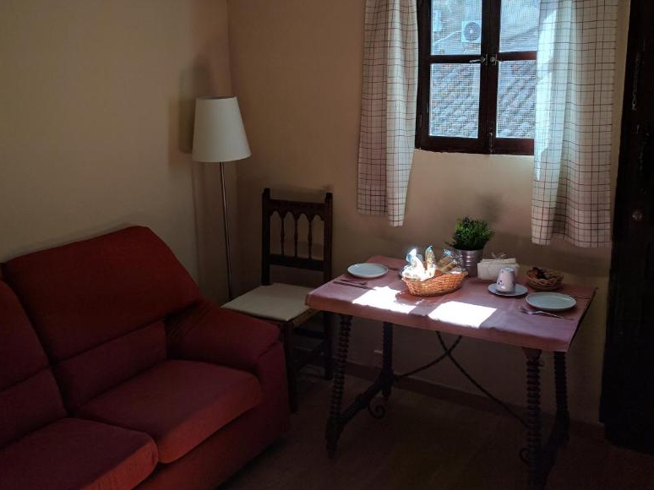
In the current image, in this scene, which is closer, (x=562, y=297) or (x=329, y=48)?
(x=562, y=297)

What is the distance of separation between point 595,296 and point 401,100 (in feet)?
4.25

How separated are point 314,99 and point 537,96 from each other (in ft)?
4.20

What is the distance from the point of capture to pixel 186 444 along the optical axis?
241cm

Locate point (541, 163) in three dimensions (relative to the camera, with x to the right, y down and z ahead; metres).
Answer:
(0.94, -0.36, 2.75)

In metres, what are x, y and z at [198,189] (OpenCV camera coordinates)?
(-0.75, -0.32, 3.69)

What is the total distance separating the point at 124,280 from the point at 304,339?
4.32ft

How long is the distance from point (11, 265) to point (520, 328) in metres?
2.07

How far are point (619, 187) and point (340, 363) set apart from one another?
1460 millimetres

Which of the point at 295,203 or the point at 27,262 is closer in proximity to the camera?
the point at 27,262

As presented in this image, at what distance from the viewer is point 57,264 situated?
2725 mm

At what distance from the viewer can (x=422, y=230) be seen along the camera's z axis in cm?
332

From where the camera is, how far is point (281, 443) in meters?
3.07

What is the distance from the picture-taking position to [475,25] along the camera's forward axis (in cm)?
293

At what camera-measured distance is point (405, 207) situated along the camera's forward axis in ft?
10.9

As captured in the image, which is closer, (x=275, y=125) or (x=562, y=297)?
(x=562, y=297)

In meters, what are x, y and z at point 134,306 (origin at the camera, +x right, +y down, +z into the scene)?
(-0.87, 0.27, 2.88)

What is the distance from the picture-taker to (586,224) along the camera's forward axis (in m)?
2.71

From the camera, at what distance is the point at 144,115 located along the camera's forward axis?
10.8 ft

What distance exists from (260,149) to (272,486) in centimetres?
191

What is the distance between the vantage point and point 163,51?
3.33 meters
